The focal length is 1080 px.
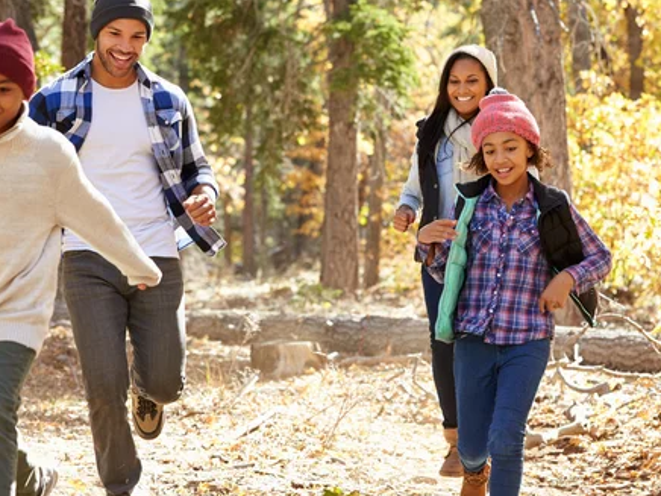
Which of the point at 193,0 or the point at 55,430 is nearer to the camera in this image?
the point at 55,430

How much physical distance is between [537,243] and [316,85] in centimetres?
1578

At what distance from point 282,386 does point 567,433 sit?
313 cm

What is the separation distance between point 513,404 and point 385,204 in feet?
82.2

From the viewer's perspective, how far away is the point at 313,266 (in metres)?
36.0

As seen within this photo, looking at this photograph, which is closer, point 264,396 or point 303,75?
point 264,396

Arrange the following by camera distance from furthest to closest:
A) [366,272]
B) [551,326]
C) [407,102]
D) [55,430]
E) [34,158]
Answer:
[366,272] > [407,102] > [55,430] > [551,326] > [34,158]

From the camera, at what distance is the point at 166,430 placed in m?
7.91

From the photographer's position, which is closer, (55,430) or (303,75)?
(55,430)

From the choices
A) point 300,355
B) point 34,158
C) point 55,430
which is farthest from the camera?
point 300,355

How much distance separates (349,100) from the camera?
1758 centimetres

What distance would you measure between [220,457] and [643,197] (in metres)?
6.89

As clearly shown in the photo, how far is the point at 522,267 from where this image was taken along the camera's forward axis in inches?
186

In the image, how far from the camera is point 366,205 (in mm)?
32676

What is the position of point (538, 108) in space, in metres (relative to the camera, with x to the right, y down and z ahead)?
(1.92, -1.29, 10.03)

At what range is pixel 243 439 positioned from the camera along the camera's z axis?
721cm

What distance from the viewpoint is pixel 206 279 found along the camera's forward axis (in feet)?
89.7

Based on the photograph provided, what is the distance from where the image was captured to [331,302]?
668 inches

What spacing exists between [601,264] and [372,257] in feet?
70.8

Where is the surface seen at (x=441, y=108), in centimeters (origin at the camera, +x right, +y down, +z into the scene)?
(60, -75, 585)

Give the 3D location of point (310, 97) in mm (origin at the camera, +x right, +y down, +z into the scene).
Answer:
(-354, -2597, 18689)

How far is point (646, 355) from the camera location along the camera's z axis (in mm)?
9867

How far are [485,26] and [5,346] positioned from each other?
10397 mm
